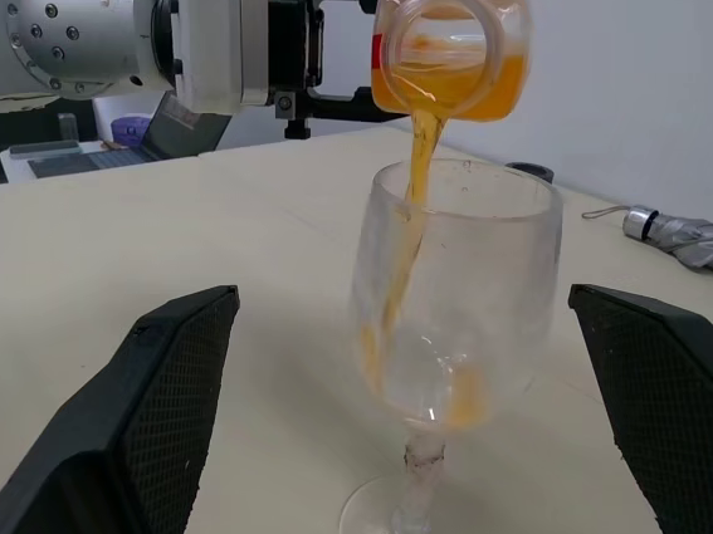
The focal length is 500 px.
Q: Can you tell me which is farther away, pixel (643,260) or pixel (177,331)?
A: Pixel (643,260)
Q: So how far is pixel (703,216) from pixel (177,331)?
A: 0.689 m
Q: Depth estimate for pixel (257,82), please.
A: 0.221 m
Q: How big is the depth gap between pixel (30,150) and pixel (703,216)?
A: 0.361 m
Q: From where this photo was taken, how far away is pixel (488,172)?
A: 0.184 m
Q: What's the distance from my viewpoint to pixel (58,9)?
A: 0.222 m
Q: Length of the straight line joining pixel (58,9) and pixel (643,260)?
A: 0.536 m
